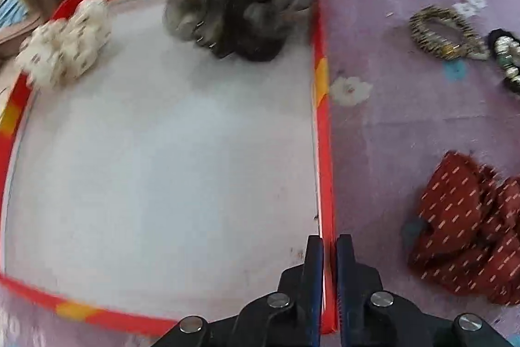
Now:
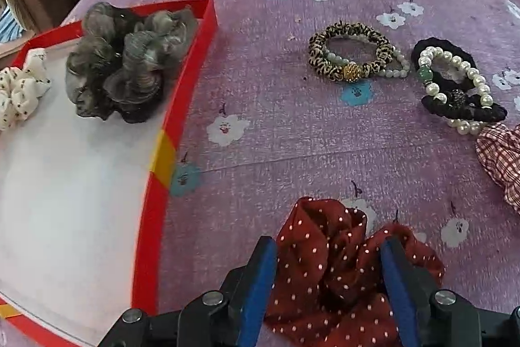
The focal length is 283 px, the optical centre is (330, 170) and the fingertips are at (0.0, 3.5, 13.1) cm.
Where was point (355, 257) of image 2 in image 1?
[495, 203]
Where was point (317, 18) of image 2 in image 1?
out of view
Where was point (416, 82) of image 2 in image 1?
[495, 65]
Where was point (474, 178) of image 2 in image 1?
out of view
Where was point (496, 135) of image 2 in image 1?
out of view
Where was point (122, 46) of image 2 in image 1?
out of view
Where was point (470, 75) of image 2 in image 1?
out of view
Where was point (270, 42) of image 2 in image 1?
[370, 16]
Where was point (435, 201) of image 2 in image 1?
out of view
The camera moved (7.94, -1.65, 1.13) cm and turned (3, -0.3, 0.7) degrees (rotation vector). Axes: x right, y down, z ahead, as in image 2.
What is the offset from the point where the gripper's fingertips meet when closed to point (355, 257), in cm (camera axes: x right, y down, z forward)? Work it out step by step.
Match in image 1: (495, 203)
Lens distortion: too large to triangulate
Depth by eye ≈ 12.0 cm
Right of the camera = (x - centre x) * depth / focal length = (355 - 330) * 12.0 / 283 = 1.1 cm
Down from the camera = (y - centre y) * depth / focal length = (257 - 170) * 12.0 / 283 = 3.7 cm
Offset = (right, down, depth) - fingertips = (1.1, 3.7, 12.0) - (0.0, 3.5, 13.1) = (1.1, 0.2, -1.1) cm
Would the fingertips close on that exact spot? yes
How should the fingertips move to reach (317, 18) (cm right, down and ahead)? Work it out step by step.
Match in image 1: out of view, so can't triangulate
Depth by eye ≈ 21.8 cm
Right of the camera ≈ -1.1 cm
Down from the camera ≈ -13.1 cm
Offset = (right, down, depth) - fingertips = (-1.1, -13.1, 21.8) - (0.0, 3.5, 13.1) = (-1.1, -16.6, 8.7) cm
Would the fingertips close on that exact spot? no
